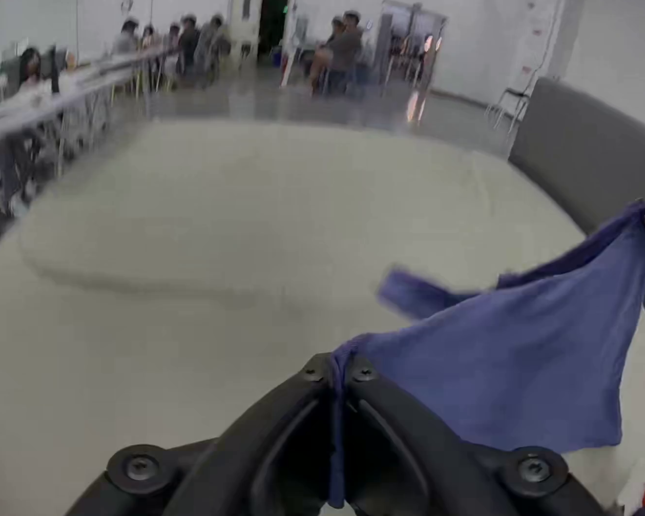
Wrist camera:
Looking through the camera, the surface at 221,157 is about 815 millimeters away.
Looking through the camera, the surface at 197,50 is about 3064 millimeters away.
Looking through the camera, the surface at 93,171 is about 693 millimeters away.
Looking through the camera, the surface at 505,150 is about 3302 millimeters away.
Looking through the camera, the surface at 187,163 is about 774 millimeters away.
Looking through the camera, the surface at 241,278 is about 490 millimeters away.
